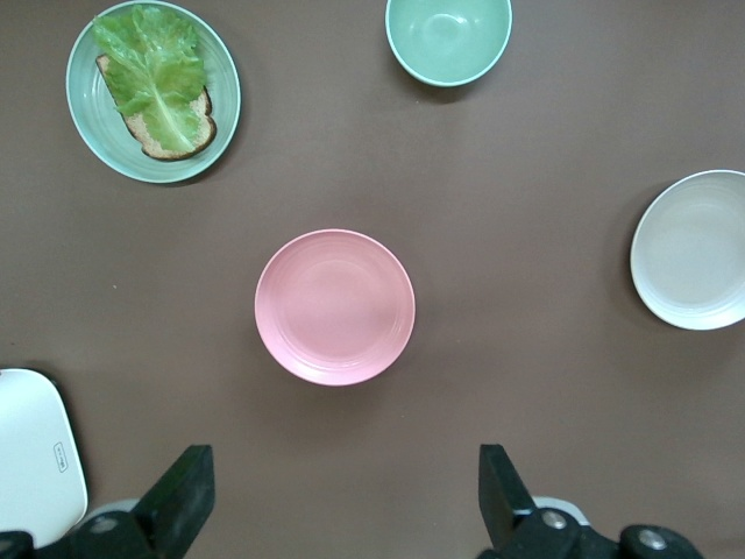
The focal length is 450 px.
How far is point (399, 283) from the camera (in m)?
0.561
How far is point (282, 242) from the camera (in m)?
0.571
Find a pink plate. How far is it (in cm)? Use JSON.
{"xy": [334, 294], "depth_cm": 57.9}
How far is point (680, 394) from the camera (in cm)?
60.4
